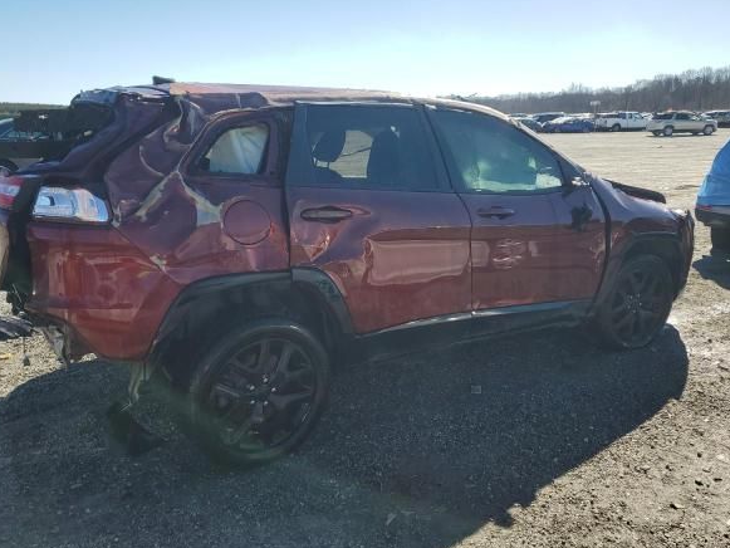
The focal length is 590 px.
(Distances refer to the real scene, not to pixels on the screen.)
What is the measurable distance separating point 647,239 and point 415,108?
208 cm

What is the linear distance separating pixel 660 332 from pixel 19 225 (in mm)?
4536

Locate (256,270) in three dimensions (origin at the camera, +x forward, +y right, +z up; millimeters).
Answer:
(2884, -530, 15)

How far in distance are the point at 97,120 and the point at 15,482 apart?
184 cm

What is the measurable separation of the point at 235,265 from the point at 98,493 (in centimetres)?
128

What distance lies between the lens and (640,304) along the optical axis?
14.8 feet

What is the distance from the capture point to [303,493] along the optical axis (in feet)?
9.43

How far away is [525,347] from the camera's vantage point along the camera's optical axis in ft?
15.2

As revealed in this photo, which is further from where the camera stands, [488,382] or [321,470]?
[488,382]

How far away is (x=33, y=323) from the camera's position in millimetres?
2973

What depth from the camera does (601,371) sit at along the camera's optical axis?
166 inches

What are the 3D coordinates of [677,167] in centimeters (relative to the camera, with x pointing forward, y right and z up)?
(1850, 965, 328)

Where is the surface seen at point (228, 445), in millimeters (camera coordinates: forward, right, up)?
(2951, -687, -860)

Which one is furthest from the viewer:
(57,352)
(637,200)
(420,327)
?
(637,200)

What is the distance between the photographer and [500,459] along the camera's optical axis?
316cm

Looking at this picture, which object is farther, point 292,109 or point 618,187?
point 618,187

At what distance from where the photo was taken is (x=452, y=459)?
3.16 metres

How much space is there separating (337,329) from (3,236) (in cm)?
171

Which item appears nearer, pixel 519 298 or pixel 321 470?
pixel 321 470

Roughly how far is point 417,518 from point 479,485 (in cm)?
41

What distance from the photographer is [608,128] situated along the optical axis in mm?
53432

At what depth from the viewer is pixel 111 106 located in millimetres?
2851

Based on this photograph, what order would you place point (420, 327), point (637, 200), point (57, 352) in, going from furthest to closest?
1. point (637, 200)
2. point (420, 327)
3. point (57, 352)
